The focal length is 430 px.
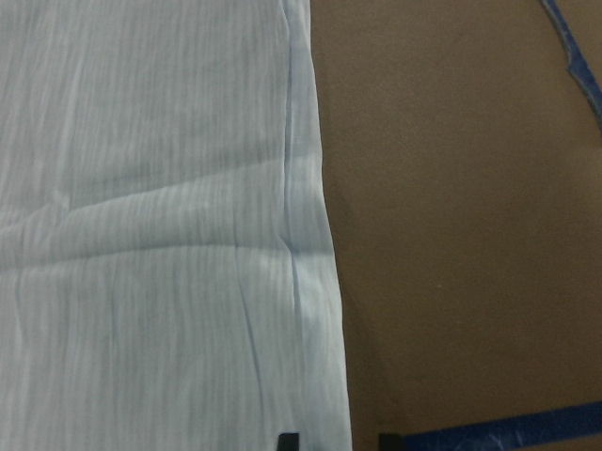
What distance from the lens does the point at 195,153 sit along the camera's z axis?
211mm

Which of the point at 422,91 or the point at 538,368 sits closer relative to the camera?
the point at 538,368

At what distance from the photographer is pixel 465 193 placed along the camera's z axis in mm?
186

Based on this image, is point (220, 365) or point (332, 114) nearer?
point (220, 365)

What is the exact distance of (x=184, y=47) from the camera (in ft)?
0.78

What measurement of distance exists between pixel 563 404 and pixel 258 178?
14.9 cm

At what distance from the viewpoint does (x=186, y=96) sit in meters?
0.23

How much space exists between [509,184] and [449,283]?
51 mm

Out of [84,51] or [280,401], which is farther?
[84,51]

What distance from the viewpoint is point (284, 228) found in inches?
7.41

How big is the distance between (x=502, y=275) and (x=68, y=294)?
0.19 metres

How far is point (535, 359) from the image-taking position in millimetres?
160

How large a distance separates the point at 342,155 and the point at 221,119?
0.06 metres

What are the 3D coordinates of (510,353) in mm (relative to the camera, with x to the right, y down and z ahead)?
(77, 48, 162)

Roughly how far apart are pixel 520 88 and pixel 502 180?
48 mm

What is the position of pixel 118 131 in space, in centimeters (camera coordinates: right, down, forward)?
(-9.5, -4.8, 22.4)

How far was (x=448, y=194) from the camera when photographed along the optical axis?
0.19 meters

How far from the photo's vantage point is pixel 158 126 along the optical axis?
0.22 m

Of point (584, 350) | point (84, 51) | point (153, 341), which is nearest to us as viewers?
point (584, 350)

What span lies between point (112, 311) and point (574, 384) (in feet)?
0.60

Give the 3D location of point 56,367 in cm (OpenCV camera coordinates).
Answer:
(-10.4, 6.1, 18.4)

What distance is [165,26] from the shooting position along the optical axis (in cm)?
24.4

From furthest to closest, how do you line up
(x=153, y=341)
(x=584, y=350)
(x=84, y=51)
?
1. (x=84, y=51)
2. (x=153, y=341)
3. (x=584, y=350)
